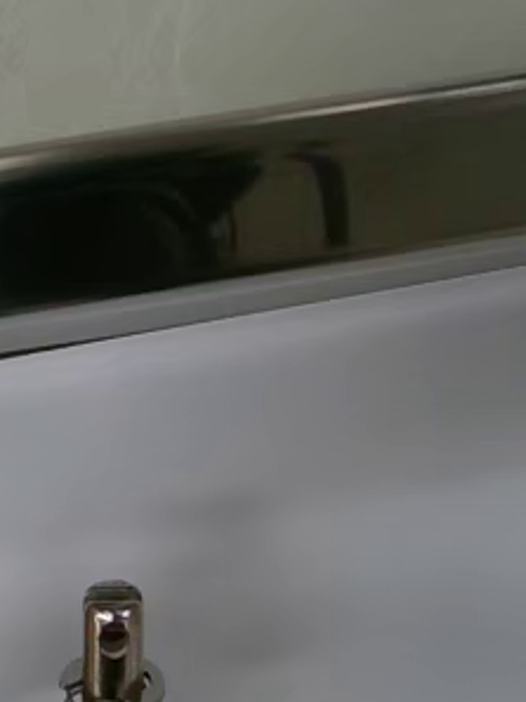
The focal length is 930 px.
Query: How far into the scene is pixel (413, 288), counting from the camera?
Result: ~106 millimetres.
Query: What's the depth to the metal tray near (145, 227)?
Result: ~68 millimetres.
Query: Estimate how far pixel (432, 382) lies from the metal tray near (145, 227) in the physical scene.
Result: ~52 millimetres.
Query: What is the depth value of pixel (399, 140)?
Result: ~70 millimetres.
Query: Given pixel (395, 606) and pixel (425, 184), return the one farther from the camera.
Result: Pixel (395, 606).
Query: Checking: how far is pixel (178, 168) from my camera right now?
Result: ~67 millimetres.
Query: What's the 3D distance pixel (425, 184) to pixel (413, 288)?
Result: ~35 millimetres.
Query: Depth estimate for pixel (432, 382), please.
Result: ~110 millimetres.
